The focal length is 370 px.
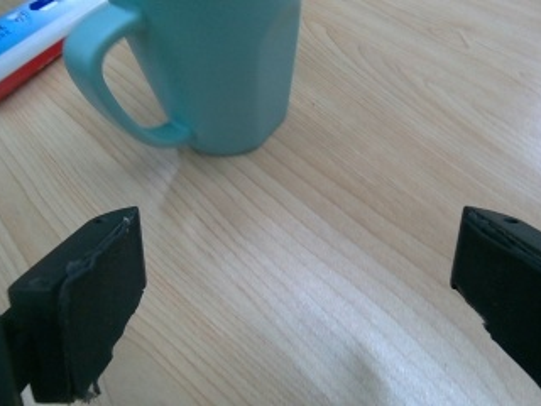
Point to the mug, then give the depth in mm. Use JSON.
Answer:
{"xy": [222, 68], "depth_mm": 155}

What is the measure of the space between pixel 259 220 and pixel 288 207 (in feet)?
0.06

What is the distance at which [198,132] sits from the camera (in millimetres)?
194

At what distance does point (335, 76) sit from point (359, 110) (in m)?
0.03

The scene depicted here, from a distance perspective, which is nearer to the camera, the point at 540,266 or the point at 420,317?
the point at 540,266

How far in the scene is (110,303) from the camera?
7.3 cm

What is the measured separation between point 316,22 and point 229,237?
18.8 cm

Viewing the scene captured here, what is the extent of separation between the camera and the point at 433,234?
7.11 inches

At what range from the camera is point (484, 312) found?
7.9 cm

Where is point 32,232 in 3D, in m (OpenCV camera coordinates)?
(-0.124, 0.016, 0.190)

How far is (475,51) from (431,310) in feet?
0.62

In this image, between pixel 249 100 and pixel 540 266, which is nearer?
pixel 540 266

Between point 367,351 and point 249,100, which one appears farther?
point 249,100

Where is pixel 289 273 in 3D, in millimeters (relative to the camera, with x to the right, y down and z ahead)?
(9, 33, 173)

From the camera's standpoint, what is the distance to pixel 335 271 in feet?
0.56

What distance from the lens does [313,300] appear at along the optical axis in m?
0.17

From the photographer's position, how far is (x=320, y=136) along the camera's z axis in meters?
0.22

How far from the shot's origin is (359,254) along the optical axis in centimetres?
17.6
